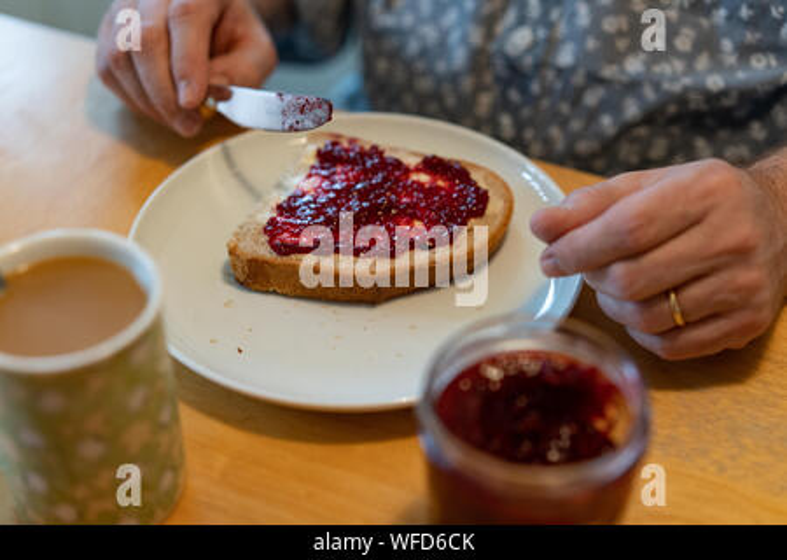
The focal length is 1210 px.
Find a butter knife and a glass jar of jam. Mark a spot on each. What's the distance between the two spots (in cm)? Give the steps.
Butter knife: pixel (271, 109), depth ≈ 62.5 cm
Glass jar of jam: pixel (532, 424), depth ≈ 43.1 cm
Offset in the image plane ≈ 17.9 cm
Depth offset = 62.5 - 43.1 = 19.4 cm
Distance = sqrt(offset in the image plane^2 + depth offset^2) = sqrt(17.9^2 + 19.4^2) = 26.4 cm
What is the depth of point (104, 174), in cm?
64.4
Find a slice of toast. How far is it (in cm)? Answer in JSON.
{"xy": [361, 277], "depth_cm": 56.2}
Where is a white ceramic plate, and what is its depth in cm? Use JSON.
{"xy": [317, 328], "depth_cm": 55.1}
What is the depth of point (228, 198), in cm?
62.2
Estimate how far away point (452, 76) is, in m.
0.72
